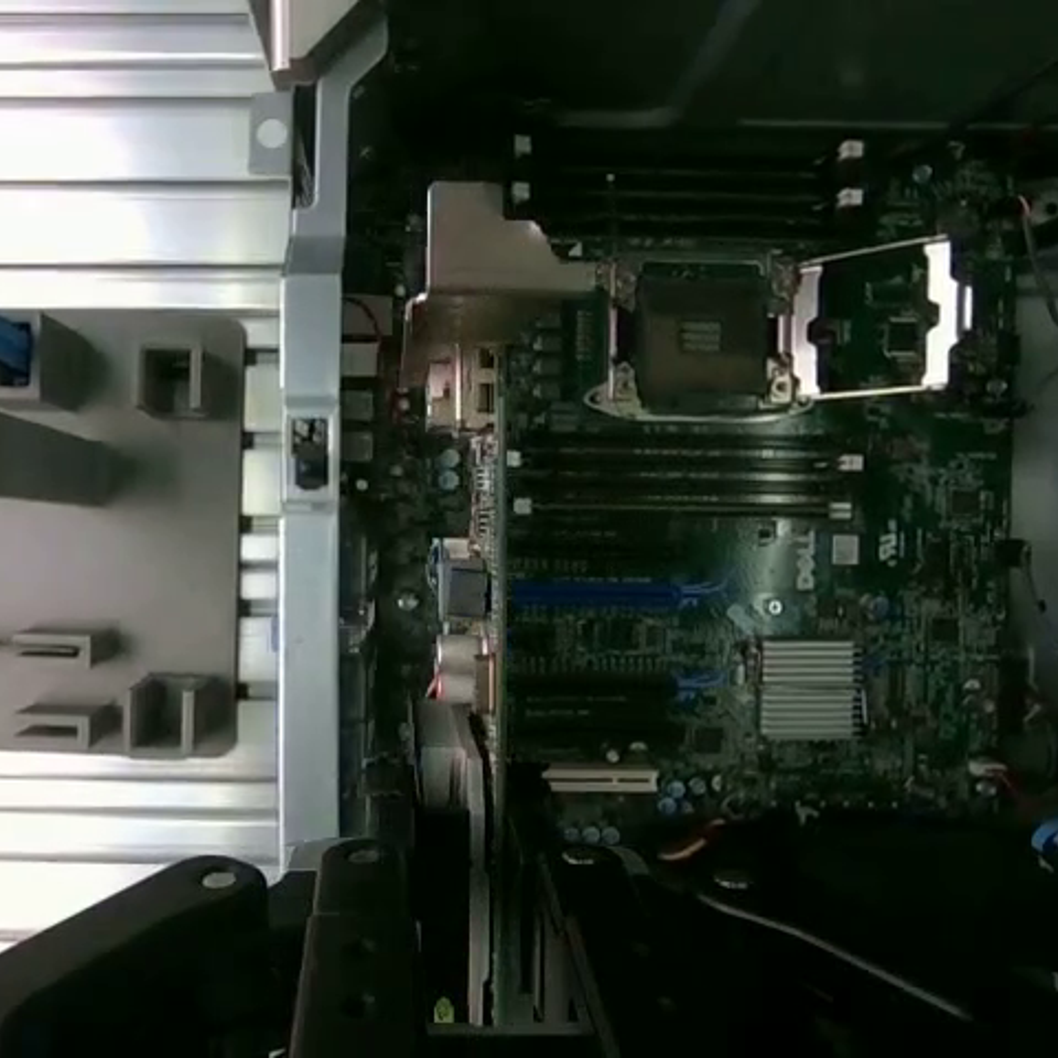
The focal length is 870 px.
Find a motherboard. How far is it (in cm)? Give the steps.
Pixel: (750, 571)
Opposite edges: (751, 247), (762, 807)
Size in pixels = √((762 − 751)² + (807 − 247)²) = 560 px
Physical size ≈ 24.9 cm
Distance from the camera = focal length × physical size / size in pixels = 870 × 24.9 / 560 = 38.7 cm
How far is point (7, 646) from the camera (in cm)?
38.0
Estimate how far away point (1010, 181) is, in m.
0.384
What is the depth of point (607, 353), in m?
0.381
